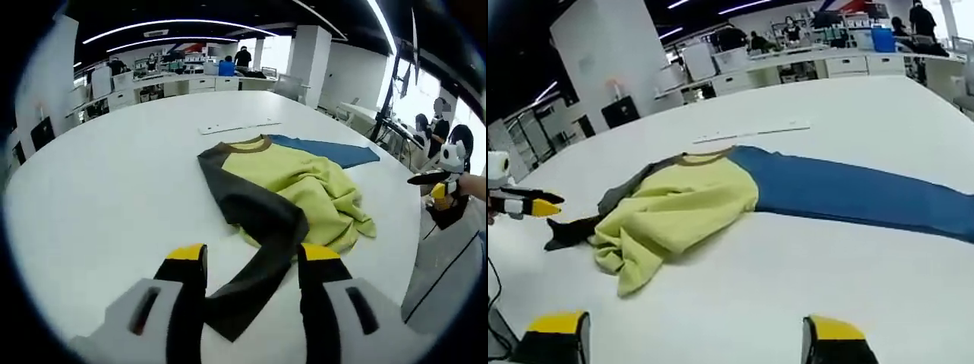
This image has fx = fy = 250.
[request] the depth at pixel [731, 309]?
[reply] Estimated at 18.6 cm.
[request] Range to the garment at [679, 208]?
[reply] The garment at [679, 208] sits about 30.6 cm away.
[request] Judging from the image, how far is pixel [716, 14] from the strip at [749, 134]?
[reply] approx 611.7 cm
